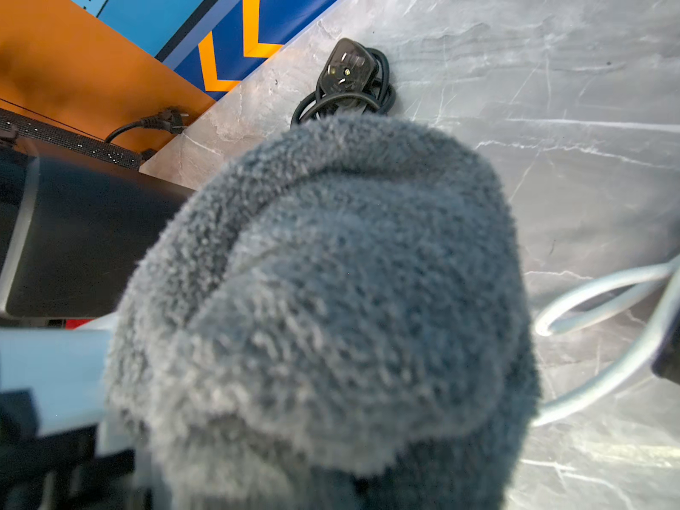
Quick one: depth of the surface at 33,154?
177 mm

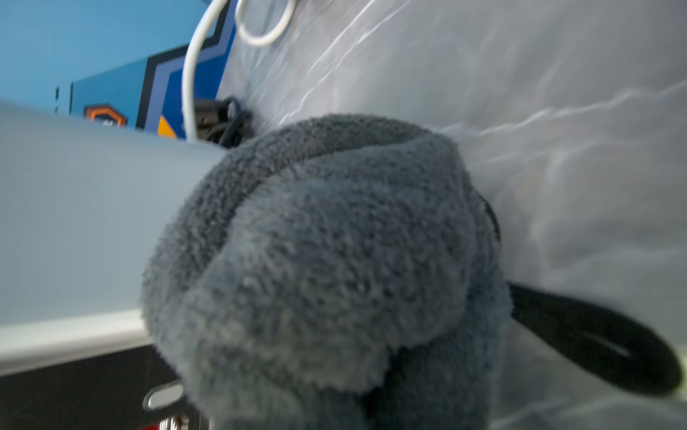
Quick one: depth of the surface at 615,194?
69 mm

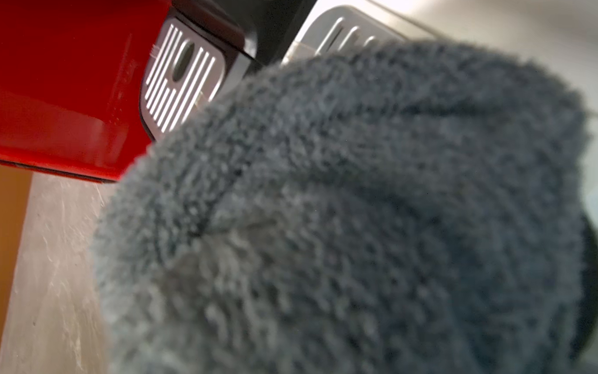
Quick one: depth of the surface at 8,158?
181 mm

